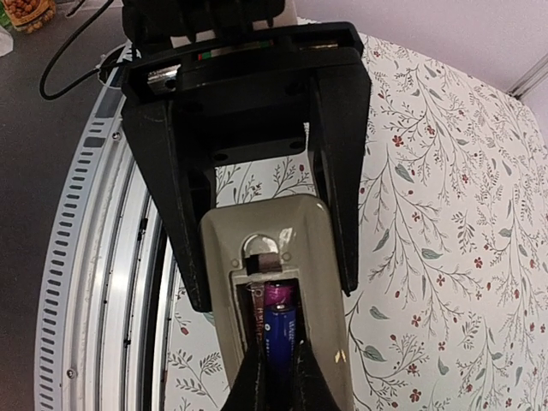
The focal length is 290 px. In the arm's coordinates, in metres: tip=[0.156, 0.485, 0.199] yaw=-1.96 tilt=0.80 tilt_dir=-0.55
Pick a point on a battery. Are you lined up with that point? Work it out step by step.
Battery: at (278, 293)
Going straight down, the gripper lands at: (247, 322)
Offset right in the image ≈ 0.000 m
Offset up in the image ≈ 0.022 m
Image right, in the arm's axes = (cos(yaw), sin(yaw)) = (cos(-1.96), sin(-1.96)) = (-0.379, -0.925)
Image up, in the arm's axes = (-sin(yaw), cos(yaw)) = (0.925, -0.379)
Move = offset right × image right + offset up × image up = 0.000 × (-0.379, -0.925) + 0.022 × (0.925, -0.379) = (0.020, -0.008) m
New position = tip + move = (0.156, 0.485) + (0.020, -0.008) = (0.176, 0.477) m
Distance to move = √(0.020² + (-0.008)²) = 0.022 m
Lined up (within 0.02 m)? 0.022 ≥ 0.02, so no
